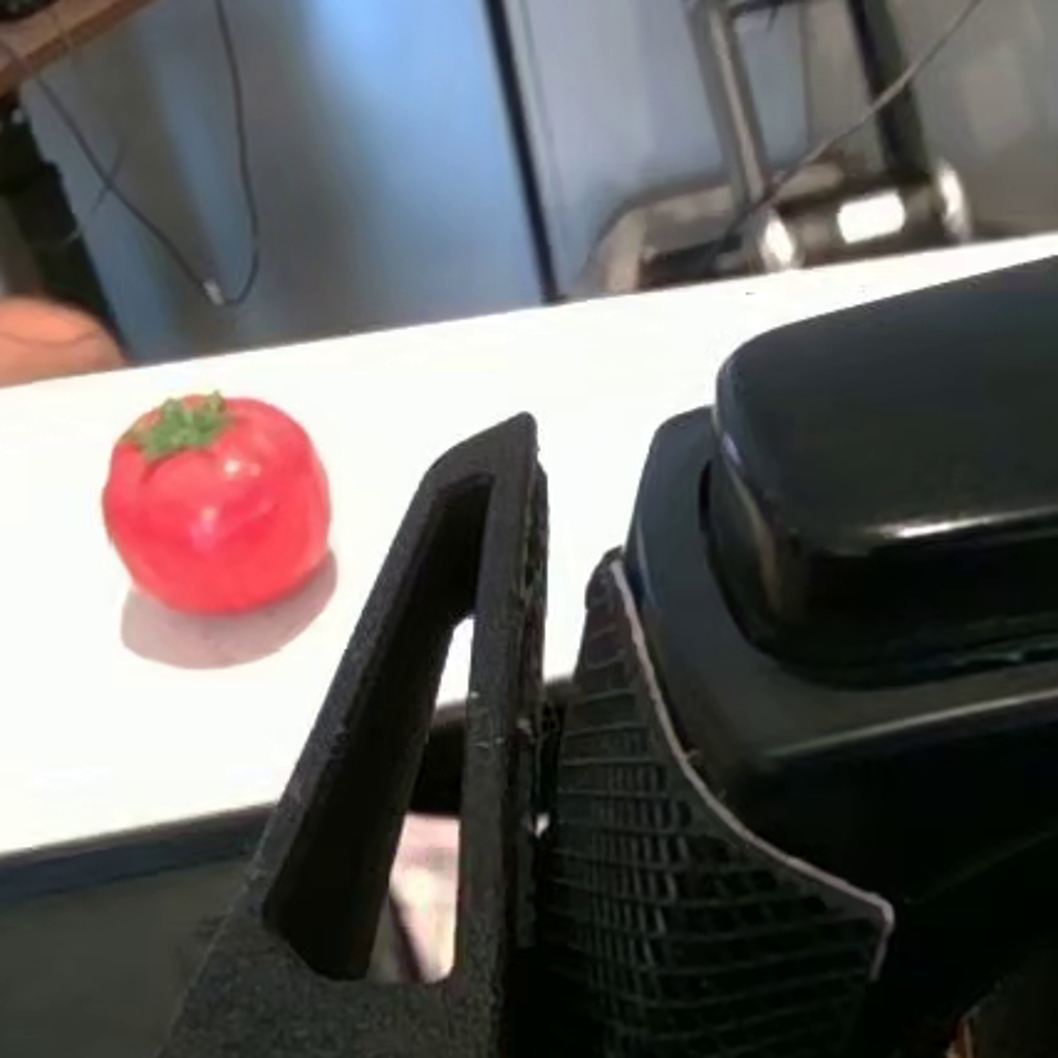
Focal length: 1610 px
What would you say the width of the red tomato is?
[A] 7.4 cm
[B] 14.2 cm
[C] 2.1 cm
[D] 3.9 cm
A
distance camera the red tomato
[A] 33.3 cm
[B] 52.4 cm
B
